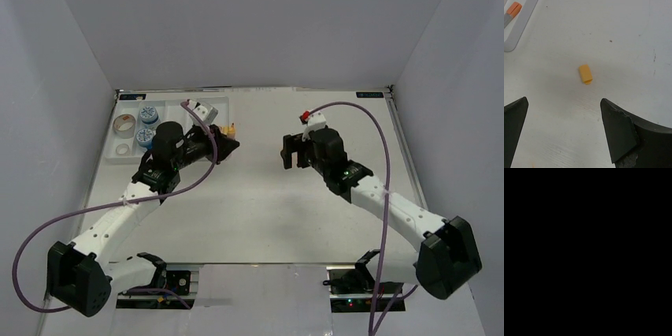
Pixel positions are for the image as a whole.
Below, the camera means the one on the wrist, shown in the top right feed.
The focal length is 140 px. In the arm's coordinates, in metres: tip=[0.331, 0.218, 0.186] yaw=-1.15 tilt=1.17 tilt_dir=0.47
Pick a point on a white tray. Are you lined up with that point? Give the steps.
White tray: at (508, 46)
Where the gripper would land, going straight down: (574, 114)
Gap right in the picture: about -0.164 m
Gap up in the picture: about 0.163 m
Picture right, in the arm's axes = (cos(yaw), sin(yaw)) = (cos(-1.15), sin(-1.15)) = (0.408, -0.913)
Picture up, in the arm's axes = (-sin(yaw), cos(yaw)) = (0.913, 0.408)
Move = gap right * picture right + gap up * picture up = -0.164 * (0.408, -0.913) + 0.163 * (0.913, 0.408) = (0.082, 0.216) m
New position = tip + move = (0.331, 0.218) + (0.082, 0.216) = (0.413, 0.434) m
Length of the move = sqrt(0.082^2 + 0.216^2) = 0.231 m
Lined up (within 0.02 m)? 0.231 >= 0.02, so no
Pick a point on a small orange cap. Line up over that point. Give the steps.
Small orange cap: at (585, 74)
Where the gripper would land, going straight down: (574, 114)
Gap right in the picture: about 0.027 m
Gap up in the picture: about 0.087 m
Picture right, in the arm's axes = (cos(yaw), sin(yaw)) = (cos(-1.15), sin(-1.15)) = (0.408, -0.913)
Picture up, in the arm's axes = (-sin(yaw), cos(yaw)) = (0.913, 0.408)
Move = gap right * picture right + gap up * picture up = 0.027 * (0.408, -0.913) + 0.087 * (0.913, 0.408) = (0.090, 0.011) m
New position = tip + move = (0.331, 0.218) + (0.090, 0.011) = (0.421, 0.229) m
Length of the move = sqrt(0.090^2 + 0.011^2) = 0.091 m
Lined up to begin with (within 0.02 m)? 0.091 >= 0.02, so no
